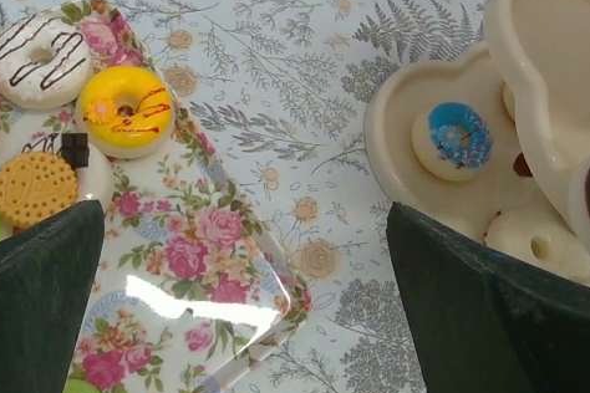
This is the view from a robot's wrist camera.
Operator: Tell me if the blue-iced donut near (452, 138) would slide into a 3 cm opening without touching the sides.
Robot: No.
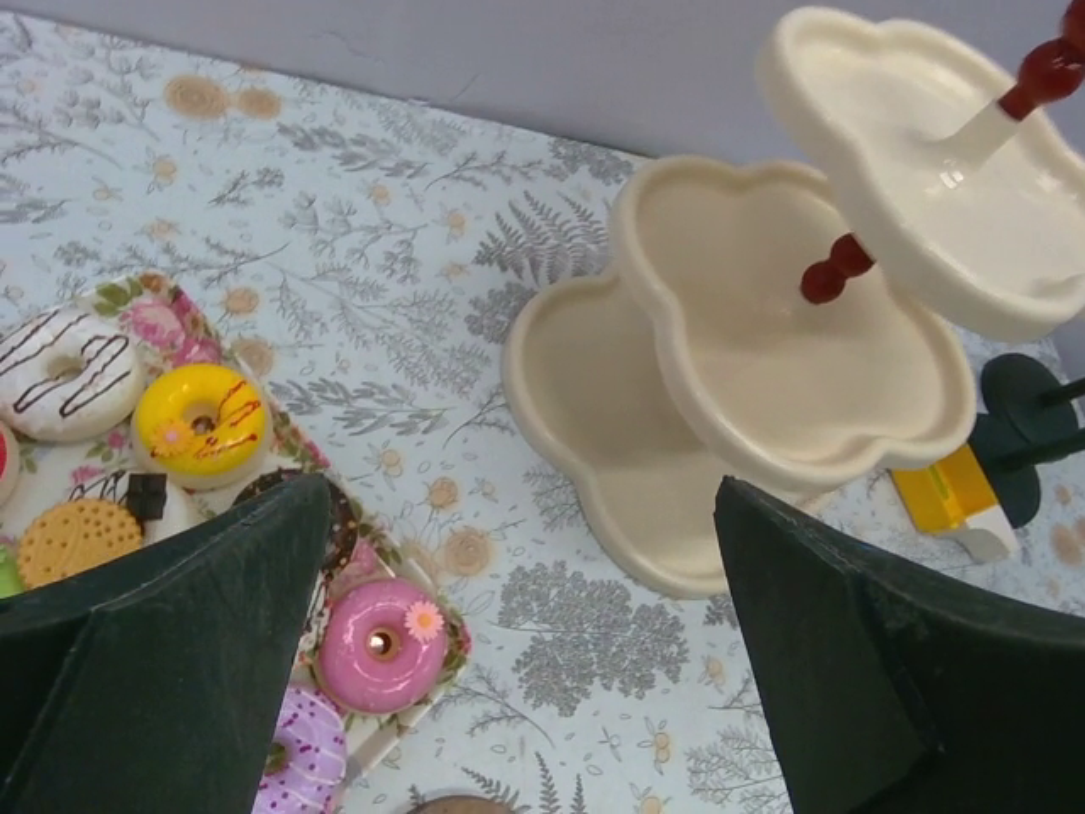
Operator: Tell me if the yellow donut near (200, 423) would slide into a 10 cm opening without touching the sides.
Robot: Yes.
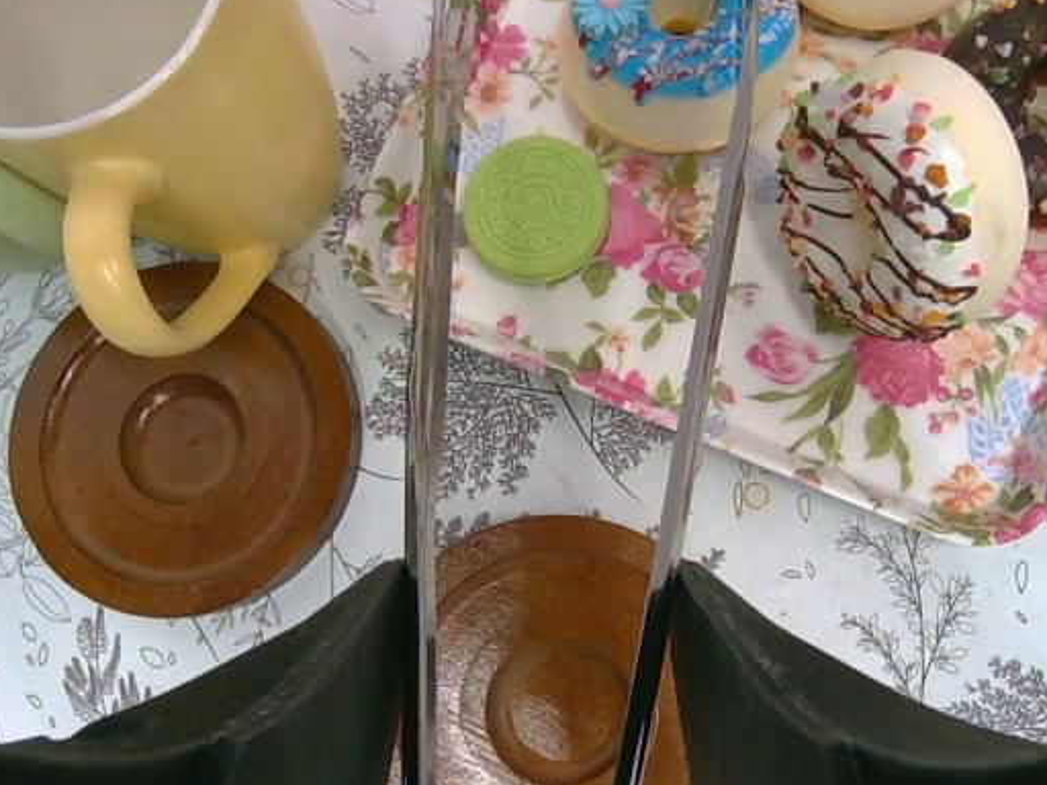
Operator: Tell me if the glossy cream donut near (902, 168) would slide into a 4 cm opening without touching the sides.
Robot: No.
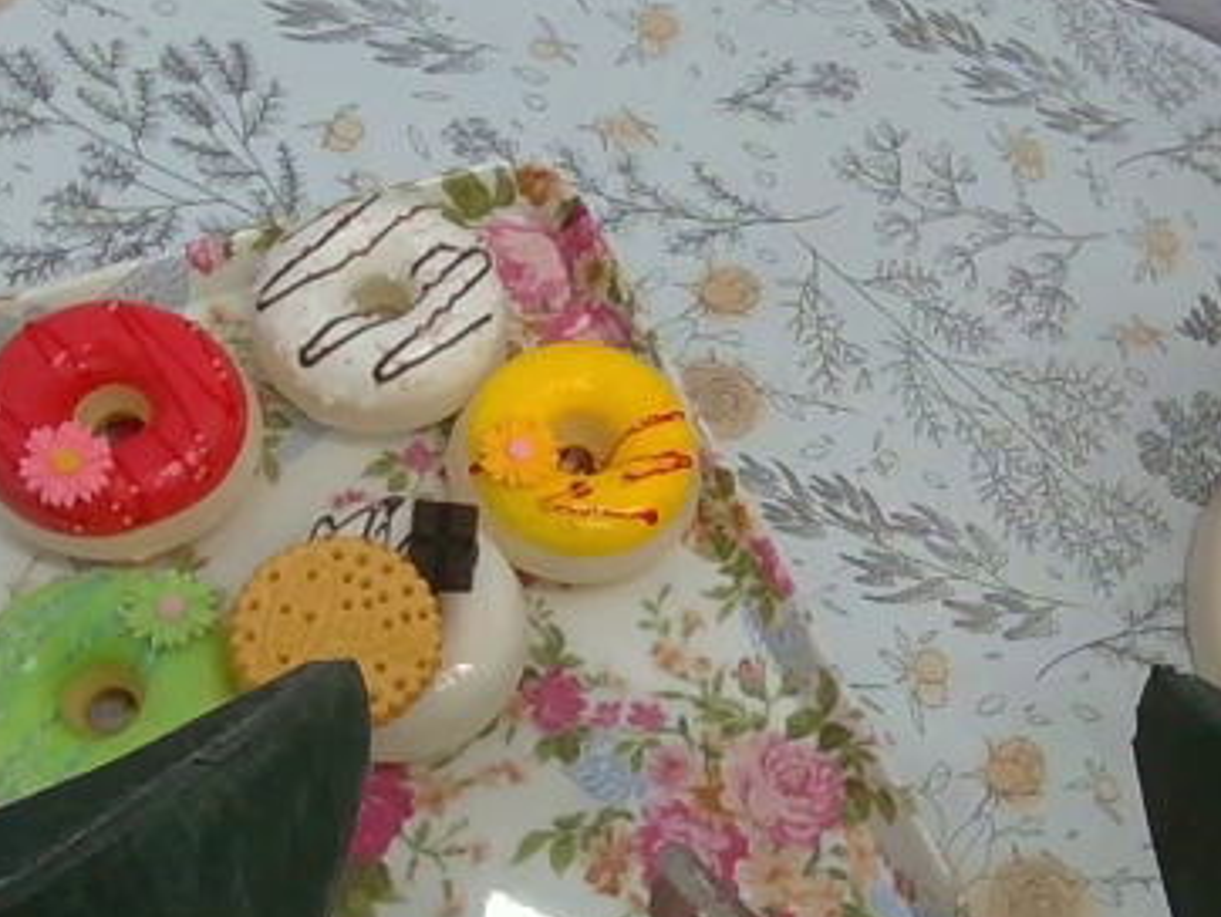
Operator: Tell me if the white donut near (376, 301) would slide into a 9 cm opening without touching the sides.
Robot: Yes.
